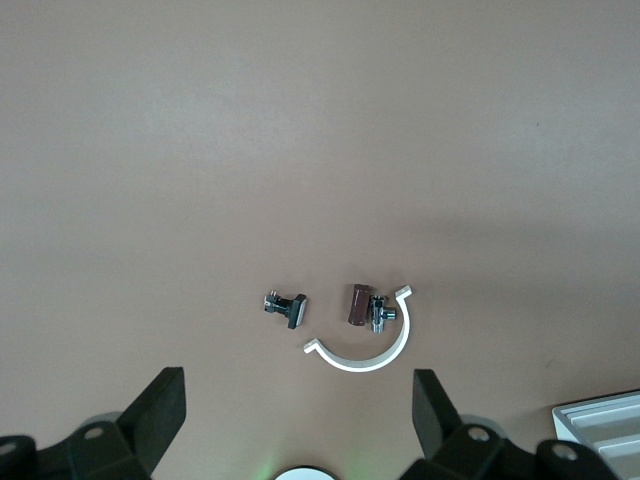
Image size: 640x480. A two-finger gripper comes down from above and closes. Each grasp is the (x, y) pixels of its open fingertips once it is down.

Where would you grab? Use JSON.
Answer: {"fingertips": [[345, 294], [389, 327]]}

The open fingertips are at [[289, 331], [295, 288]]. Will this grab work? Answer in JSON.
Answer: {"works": true}

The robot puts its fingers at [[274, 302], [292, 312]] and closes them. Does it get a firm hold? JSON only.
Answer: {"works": false, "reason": "too_narrow"}

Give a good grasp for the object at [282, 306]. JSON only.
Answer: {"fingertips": [[261, 306], [309, 309]]}

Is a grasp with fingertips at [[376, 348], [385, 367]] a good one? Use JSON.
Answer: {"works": true}

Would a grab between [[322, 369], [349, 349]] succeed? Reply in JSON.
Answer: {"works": true}

